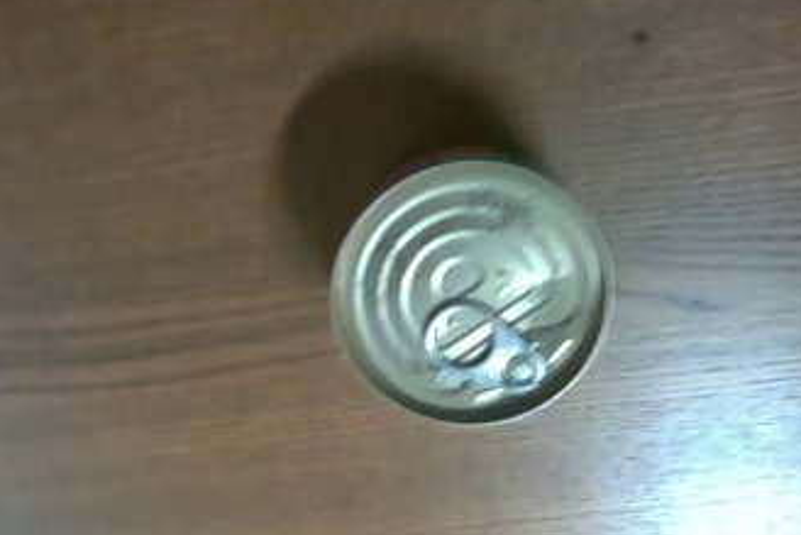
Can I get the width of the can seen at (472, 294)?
7.4 centimeters
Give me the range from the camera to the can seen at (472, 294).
21.5 centimeters
